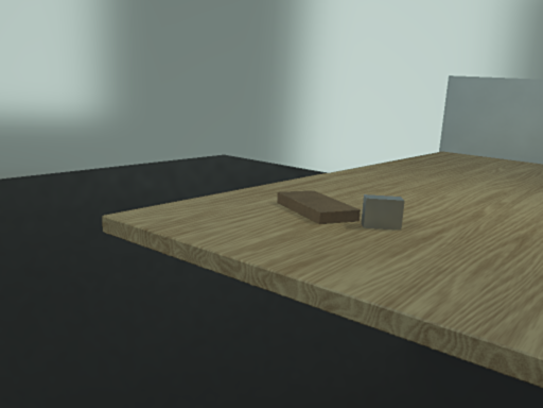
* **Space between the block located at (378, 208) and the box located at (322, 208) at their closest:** 1.1 cm
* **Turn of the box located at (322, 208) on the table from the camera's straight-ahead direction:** 26 deg
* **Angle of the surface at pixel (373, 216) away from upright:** 0 deg
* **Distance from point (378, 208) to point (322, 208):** 9.6 cm
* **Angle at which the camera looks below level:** 13 deg
